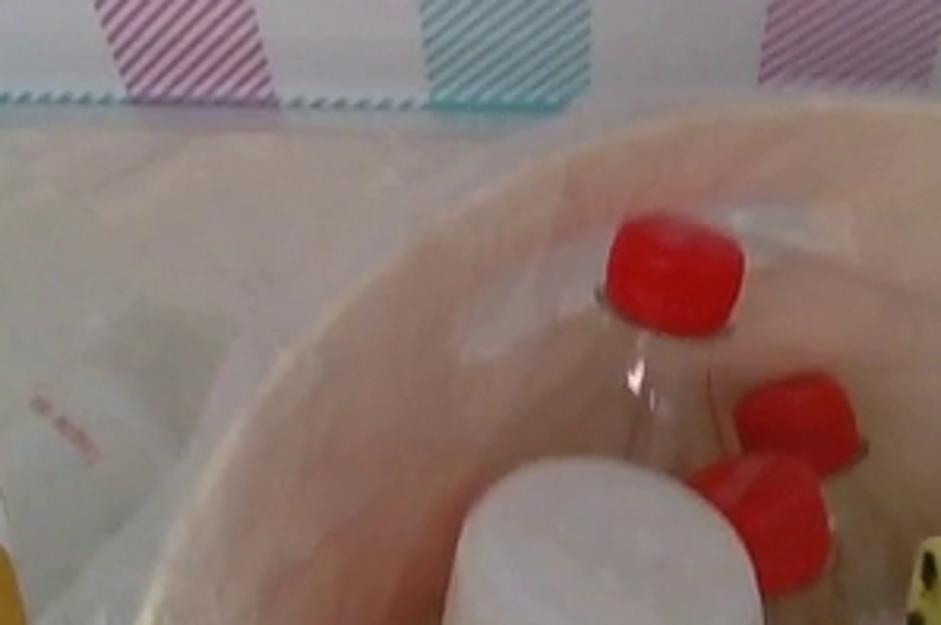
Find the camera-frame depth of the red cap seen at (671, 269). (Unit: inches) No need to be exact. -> 11 in
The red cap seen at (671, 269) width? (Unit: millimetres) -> 30 mm
